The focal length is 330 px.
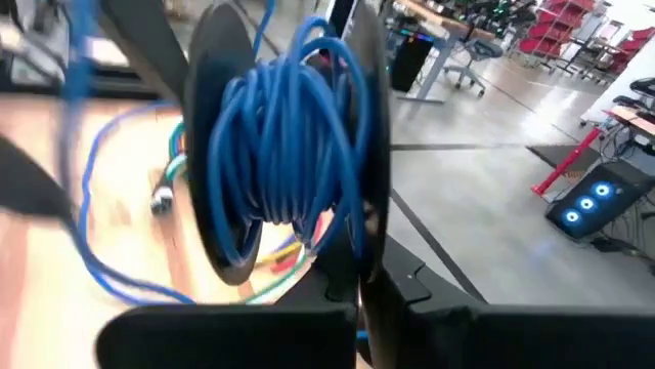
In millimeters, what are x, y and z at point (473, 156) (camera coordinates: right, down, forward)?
(1193, -204, 2671)

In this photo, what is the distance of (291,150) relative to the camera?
8.8 cm

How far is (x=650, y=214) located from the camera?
8.703 feet

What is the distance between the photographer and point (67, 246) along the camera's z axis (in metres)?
0.271

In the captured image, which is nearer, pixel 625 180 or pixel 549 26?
pixel 625 180

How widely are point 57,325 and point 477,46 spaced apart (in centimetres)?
386.5

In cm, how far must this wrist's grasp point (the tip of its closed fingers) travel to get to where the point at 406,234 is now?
166.0

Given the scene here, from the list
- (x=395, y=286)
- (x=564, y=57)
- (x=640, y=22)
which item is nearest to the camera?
(x=395, y=286)

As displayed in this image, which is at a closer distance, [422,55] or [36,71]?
[36,71]

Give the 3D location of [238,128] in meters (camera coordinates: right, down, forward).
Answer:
(-0.024, -0.015, 0.091)

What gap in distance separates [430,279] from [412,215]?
1.825 metres

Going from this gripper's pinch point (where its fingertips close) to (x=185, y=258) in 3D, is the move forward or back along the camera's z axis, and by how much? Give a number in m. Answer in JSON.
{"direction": "forward", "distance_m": 0.188}

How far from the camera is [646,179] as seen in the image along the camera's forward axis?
196.1 centimetres

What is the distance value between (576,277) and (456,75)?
122.02 inches

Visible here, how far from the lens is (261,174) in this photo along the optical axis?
91 millimetres

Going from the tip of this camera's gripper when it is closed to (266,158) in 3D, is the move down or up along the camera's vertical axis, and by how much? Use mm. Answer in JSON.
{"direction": "up", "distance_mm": 25}

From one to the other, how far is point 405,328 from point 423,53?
3349mm

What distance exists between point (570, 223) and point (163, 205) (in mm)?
2586

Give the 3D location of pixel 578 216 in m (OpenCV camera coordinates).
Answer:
(1.640, 0.230, 2.123)

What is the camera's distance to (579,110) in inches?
190.58

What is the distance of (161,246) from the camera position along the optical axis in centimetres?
29.9

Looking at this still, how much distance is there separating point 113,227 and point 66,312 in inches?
3.21

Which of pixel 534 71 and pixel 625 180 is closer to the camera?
pixel 625 180

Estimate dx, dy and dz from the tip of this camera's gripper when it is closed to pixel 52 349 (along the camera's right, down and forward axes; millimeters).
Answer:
(-193, 93, 108)

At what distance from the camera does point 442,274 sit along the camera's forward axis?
1563mm

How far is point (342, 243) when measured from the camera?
0.086m

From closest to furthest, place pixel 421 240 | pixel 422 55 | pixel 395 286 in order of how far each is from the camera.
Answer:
1. pixel 395 286
2. pixel 421 240
3. pixel 422 55
